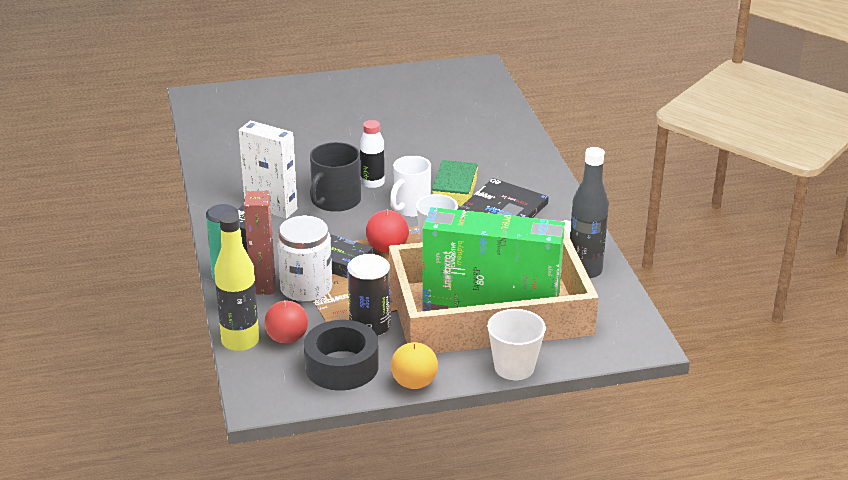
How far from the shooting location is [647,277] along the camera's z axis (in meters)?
3.626

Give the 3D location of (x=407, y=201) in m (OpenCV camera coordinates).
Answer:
(-0.030, -0.069, 2.465)

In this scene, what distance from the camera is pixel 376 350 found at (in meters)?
2.090

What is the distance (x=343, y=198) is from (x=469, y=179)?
236 millimetres

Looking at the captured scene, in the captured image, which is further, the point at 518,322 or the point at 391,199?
the point at 391,199

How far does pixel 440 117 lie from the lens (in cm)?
278.7

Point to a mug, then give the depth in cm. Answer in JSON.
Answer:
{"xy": [410, 184], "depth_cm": 244.4}

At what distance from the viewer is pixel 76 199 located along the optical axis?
393.2cm

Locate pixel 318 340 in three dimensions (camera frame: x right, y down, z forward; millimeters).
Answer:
(-163, 155, 2115)

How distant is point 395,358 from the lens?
2.061 meters

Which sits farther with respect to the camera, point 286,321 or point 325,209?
point 325,209

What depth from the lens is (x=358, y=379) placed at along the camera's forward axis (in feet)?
6.817

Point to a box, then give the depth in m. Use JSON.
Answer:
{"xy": [488, 259], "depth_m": 2.153}

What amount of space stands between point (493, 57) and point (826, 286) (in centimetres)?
119.6

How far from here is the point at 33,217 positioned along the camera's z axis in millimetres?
3854

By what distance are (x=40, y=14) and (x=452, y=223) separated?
3251 millimetres

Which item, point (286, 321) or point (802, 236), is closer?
point (286, 321)

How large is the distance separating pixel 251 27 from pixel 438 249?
2.899m

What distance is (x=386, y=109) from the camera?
9.232ft
